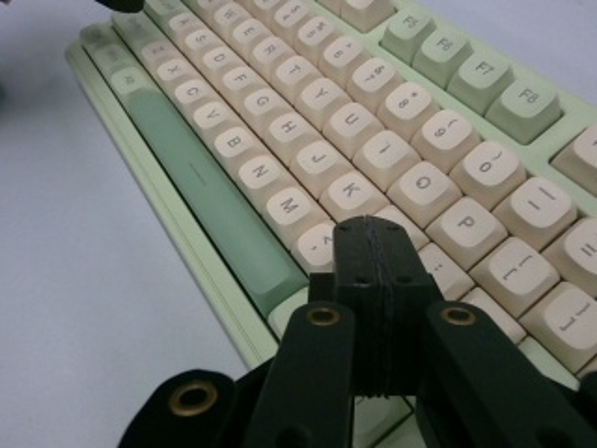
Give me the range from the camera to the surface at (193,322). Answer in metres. Approx. 0.15 m.
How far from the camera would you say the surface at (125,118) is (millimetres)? Approx. 183 mm.
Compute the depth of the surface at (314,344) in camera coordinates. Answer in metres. Approx. 0.06 m.
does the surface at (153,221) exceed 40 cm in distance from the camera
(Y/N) N.
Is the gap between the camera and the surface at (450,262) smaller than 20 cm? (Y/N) Y.
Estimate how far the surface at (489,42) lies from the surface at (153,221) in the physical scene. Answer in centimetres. Approx. 18 cm.
